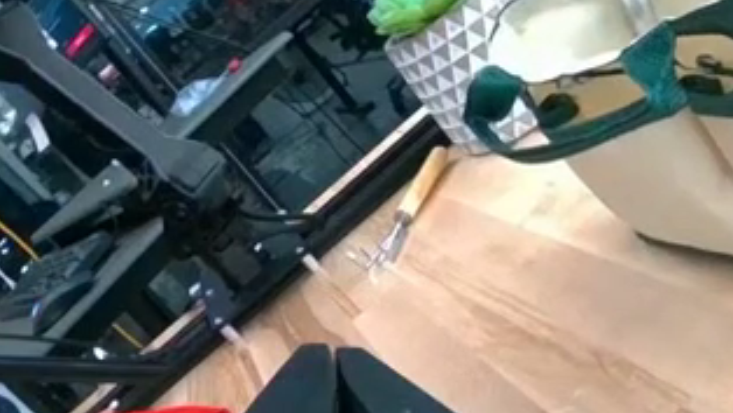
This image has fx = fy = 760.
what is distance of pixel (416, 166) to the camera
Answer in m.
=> 0.790 metres
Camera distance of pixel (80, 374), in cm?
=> 72.3 centimetres
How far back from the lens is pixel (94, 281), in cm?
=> 116.9 centimetres
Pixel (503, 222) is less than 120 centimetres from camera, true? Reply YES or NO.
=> YES
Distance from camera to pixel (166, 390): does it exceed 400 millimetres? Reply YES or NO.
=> YES
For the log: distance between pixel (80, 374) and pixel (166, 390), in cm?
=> 8.8 centimetres
